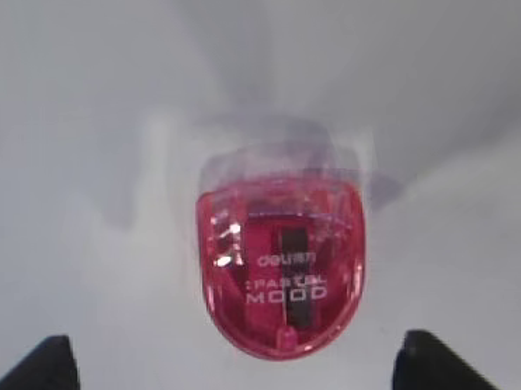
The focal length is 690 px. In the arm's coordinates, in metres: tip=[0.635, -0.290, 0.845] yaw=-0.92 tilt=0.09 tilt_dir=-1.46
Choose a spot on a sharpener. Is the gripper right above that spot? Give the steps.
Sharpener: pixel (282, 267)
Where the gripper would land: (220, 266)
Offset right in the image ≈ 0.014 m
Offset up in the image ≈ 0.000 m
Image right, in the arm's axes = (cos(yaw), sin(yaw)) = (cos(-0.92), sin(-0.92)) = (0.606, -0.796)
Image up, in the arm's axes = (-sin(yaw), cos(yaw)) = (0.796, 0.606)
Move = offset right × image right + offset up × image up = 0.014 × (0.606, -0.796) + 0.000 × (0.796, 0.606) = (0.008, -0.011) m
Target = tip + move = (0.635, -0.290) + (0.008, -0.011) = (0.643, -0.301) m
Length of the move = √(0.008² + (-0.011)²) = 0.014 m
Lined up (within 0.02 m)? 0.014 < 0.02, so yes
